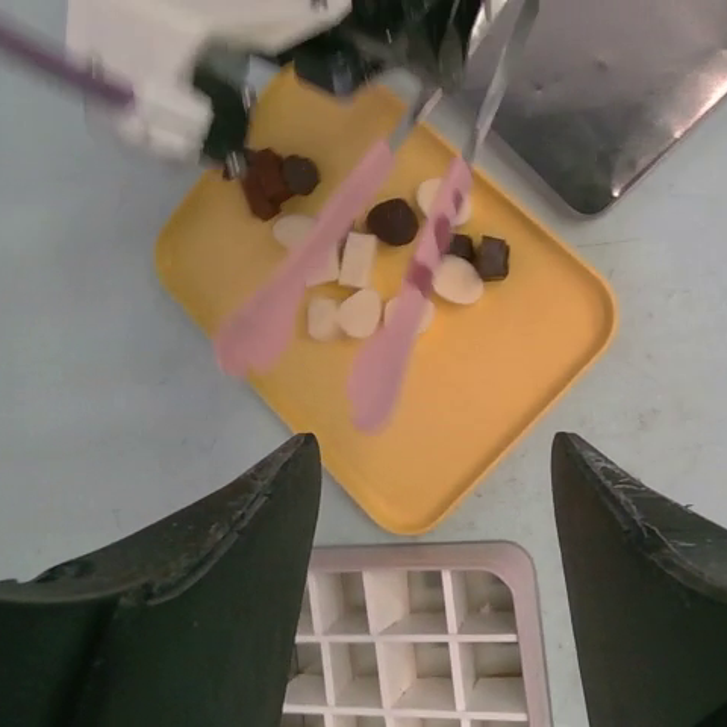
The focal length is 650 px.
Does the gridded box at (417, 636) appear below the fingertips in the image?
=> Yep.
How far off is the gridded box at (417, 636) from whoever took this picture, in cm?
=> 39.2
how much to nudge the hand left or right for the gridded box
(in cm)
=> 1.3 to the left
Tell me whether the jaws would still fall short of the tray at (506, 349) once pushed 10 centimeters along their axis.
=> Yep.
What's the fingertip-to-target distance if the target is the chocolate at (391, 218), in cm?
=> 30.7
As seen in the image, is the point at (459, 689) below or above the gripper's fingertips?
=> Below.
